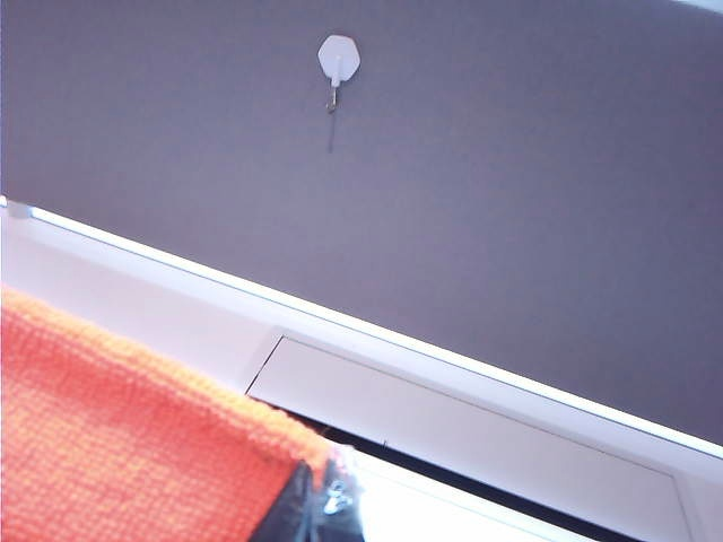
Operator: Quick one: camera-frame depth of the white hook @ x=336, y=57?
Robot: 14.8 inches
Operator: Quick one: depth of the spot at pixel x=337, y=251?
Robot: 18.2 inches
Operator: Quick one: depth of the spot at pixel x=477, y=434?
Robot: 17.4 inches
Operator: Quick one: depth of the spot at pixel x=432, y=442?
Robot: 16.6 inches
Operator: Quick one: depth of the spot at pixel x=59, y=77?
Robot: 17.3 inches
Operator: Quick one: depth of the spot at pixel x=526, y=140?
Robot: 14.7 inches
